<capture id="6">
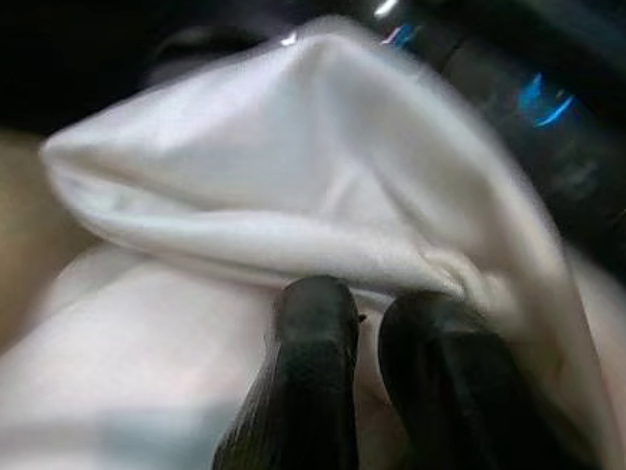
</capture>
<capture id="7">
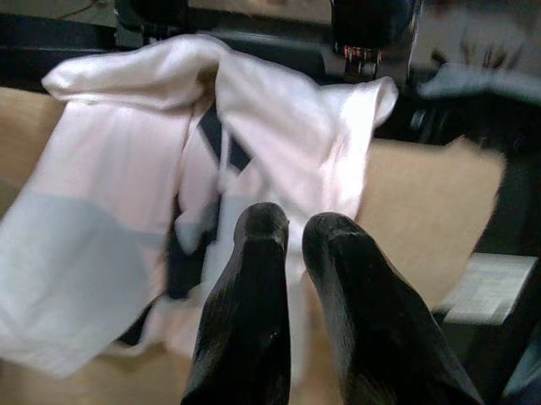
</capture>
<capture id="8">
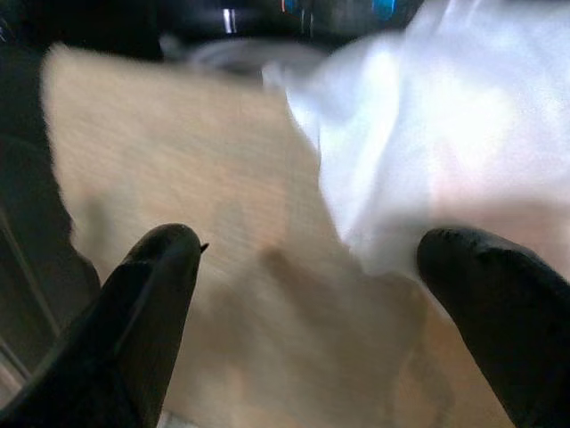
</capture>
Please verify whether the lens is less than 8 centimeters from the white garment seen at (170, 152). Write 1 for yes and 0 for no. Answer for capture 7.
0
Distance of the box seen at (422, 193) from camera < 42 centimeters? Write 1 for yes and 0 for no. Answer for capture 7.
1
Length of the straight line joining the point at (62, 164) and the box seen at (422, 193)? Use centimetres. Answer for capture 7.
21.1 centimeters
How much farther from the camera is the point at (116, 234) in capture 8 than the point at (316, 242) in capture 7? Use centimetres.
10.3 centimeters
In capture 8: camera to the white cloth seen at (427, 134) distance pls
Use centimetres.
10.8 centimeters
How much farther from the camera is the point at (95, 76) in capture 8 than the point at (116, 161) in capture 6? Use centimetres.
3.0 centimeters
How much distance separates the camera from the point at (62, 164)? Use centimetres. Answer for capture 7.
19.6 centimeters
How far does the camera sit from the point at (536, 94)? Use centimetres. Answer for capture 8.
10.3 centimeters
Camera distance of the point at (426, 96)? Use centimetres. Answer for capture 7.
38.0 centimeters
